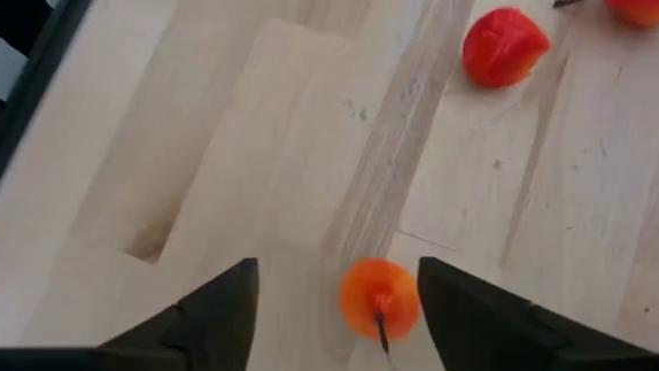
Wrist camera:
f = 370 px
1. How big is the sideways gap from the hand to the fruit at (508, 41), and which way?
It's 7.1 centimetres to the right.
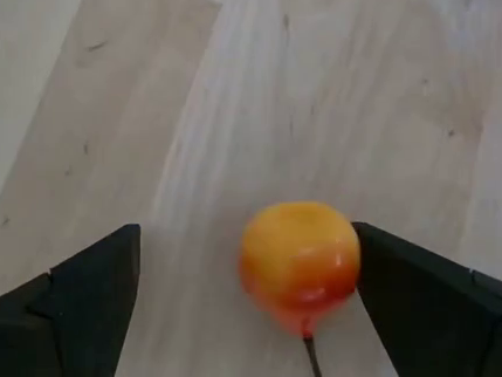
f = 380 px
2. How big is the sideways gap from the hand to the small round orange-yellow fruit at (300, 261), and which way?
It's 1.2 centimetres to the right.
